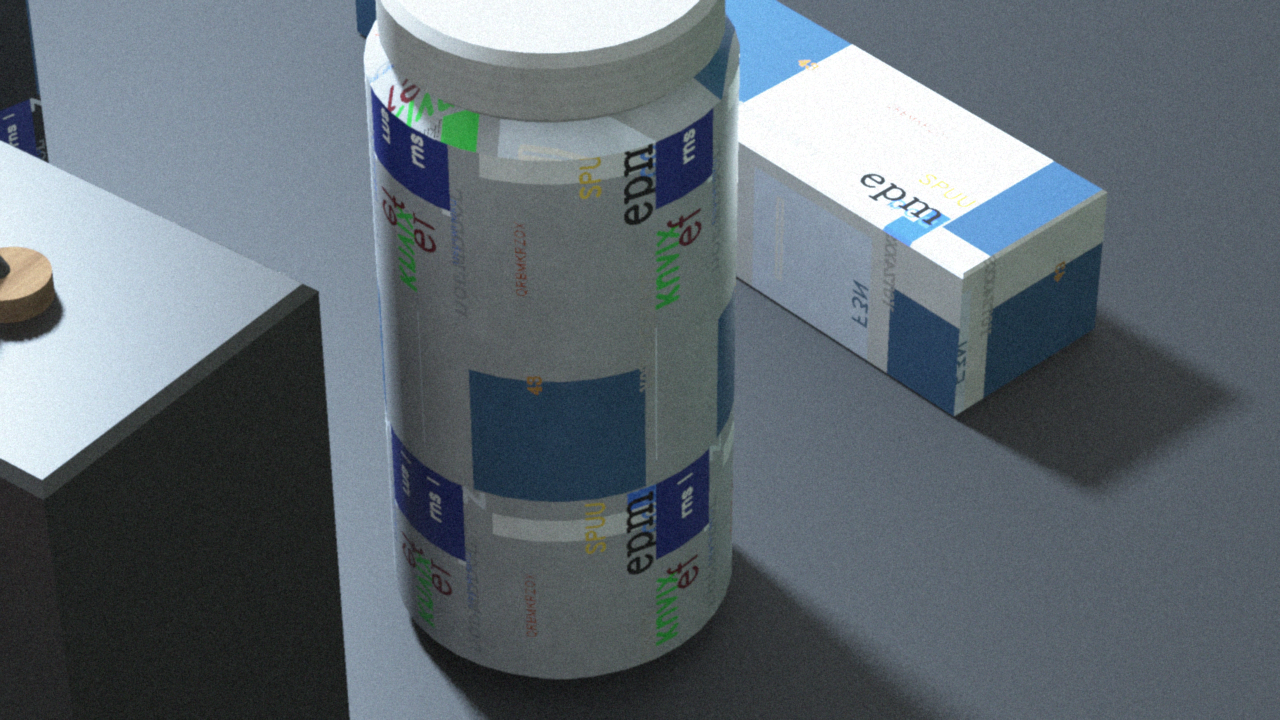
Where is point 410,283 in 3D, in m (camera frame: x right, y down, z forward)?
(-0.043, -0.014, 0.700)

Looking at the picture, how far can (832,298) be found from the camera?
833 mm

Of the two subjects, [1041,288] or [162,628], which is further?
[1041,288]

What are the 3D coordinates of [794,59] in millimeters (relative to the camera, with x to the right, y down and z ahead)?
(36, -69, 858)

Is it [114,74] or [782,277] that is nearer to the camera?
[782,277]

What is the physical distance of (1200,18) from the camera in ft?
3.09

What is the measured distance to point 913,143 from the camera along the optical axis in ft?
2.73

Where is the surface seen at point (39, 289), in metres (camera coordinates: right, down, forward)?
(-0.105, -0.012, 0.647)

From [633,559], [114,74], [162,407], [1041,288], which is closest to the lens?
[162,407]

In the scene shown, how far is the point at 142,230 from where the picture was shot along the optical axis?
2.195ft

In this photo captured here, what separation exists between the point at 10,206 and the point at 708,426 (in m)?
0.14

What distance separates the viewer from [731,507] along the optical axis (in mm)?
757

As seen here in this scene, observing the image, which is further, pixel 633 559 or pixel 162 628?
pixel 633 559

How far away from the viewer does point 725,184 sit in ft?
2.29

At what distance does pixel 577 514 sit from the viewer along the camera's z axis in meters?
0.72

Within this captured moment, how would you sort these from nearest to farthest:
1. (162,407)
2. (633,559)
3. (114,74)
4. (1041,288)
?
1. (162,407)
2. (633,559)
3. (1041,288)
4. (114,74)

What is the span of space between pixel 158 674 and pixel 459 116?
114 millimetres

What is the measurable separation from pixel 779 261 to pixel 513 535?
0.14 meters

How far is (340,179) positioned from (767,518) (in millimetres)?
158

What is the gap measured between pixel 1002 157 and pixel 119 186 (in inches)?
8.41

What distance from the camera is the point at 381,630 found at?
0.77m

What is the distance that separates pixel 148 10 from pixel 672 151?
1.005ft

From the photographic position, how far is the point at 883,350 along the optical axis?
2.715 ft
